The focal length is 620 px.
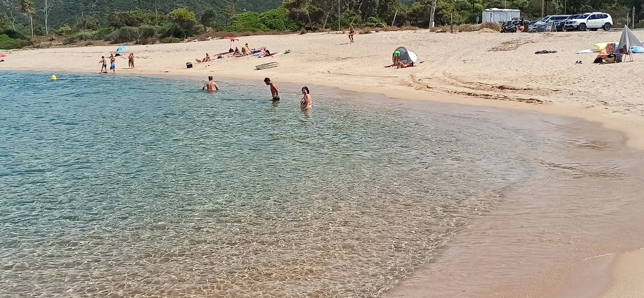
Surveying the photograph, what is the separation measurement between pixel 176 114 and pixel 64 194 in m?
9.71

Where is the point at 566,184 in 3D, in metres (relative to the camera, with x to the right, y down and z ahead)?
(3.74, 0.54, 9.45)

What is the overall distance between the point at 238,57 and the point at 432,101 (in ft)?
63.7

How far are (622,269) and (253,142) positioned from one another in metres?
9.55

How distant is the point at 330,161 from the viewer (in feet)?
39.4

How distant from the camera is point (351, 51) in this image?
113ft

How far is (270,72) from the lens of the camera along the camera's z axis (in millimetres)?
32404

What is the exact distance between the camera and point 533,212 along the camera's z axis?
8.13 meters

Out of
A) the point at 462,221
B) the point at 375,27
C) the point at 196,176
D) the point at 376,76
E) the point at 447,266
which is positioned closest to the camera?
the point at 447,266

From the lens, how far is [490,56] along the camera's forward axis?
28845mm

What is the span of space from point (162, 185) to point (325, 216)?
133 inches

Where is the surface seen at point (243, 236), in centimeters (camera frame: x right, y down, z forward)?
(-98, 109, 770)

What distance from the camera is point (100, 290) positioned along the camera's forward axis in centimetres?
615

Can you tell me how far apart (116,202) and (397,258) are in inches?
185

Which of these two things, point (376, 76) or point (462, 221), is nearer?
point (462, 221)

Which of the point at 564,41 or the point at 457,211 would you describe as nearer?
the point at 457,211

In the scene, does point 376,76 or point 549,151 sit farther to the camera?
point 376,76

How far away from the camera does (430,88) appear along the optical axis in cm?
2253

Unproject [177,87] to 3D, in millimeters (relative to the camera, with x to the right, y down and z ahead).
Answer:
(-6561, -2781, 27974)

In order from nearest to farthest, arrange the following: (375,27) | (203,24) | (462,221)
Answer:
(462,221)
(375,27)
(203,24)

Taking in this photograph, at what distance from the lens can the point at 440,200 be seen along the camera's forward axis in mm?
9047

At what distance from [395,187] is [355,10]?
203 ft

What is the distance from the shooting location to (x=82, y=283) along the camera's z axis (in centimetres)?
634
